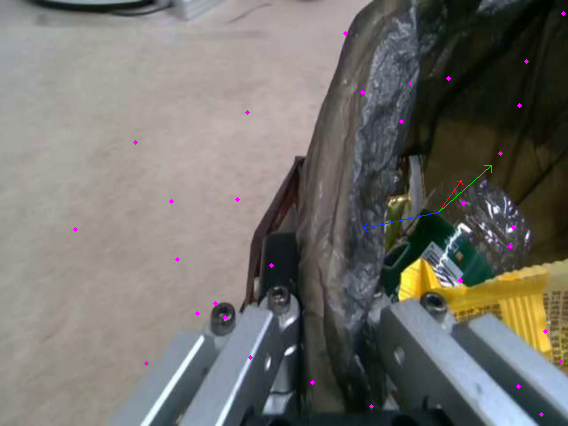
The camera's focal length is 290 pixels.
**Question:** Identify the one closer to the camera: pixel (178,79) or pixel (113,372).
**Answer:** pixel (113,372)

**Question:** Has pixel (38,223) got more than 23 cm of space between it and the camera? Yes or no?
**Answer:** yes

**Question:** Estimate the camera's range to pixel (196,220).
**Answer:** 52.6 cm

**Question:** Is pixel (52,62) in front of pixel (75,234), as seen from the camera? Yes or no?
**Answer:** no

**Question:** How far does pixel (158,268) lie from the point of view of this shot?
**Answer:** 46.2 cm

